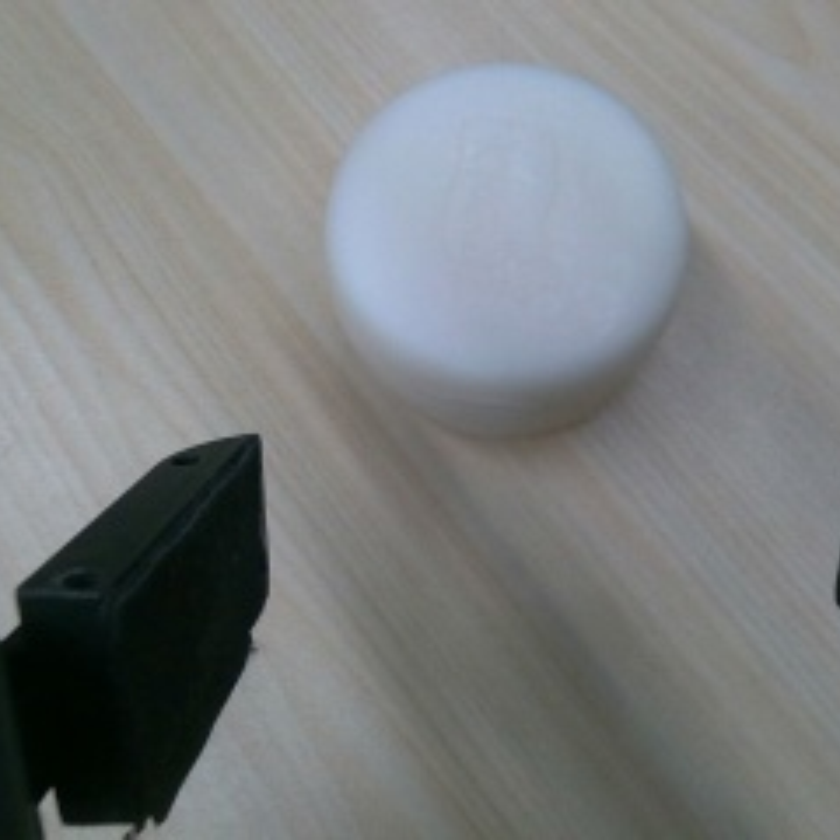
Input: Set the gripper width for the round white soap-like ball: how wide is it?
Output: About 6.4 cm, judging by the image.
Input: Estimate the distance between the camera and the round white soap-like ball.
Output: Roughly 12.8 cm.
